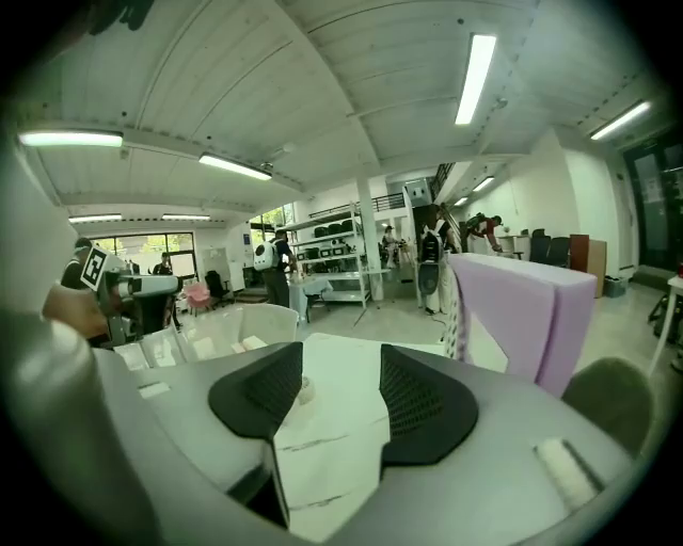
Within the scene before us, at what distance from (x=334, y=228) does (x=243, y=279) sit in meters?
4.517

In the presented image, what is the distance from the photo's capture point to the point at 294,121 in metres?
1.633

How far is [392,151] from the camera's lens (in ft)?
8.652

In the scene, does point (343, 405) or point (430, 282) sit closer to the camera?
point (343, 405)

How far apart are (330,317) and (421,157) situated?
351.1 centimetres

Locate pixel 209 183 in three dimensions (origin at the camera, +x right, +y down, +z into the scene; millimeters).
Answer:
(-2732, -1733, 2553)

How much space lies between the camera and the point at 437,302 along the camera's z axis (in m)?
2.191

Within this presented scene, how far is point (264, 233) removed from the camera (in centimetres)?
587.7

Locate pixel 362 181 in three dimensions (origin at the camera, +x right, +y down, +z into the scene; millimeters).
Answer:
(437, -1831, 3182)

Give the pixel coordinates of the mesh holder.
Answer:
(458, 312)

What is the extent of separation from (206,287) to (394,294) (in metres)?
5.472

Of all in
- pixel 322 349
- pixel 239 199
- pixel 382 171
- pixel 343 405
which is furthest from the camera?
pixel 239 199

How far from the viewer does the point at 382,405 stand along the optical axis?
12.22 inches

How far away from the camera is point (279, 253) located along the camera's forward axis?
2.411 metres

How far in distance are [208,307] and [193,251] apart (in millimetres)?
2046

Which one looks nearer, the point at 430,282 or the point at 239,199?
the point at 430,282

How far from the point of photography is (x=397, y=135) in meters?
2.139

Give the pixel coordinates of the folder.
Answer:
(523, 304)

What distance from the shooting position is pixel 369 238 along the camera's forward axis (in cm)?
327.7
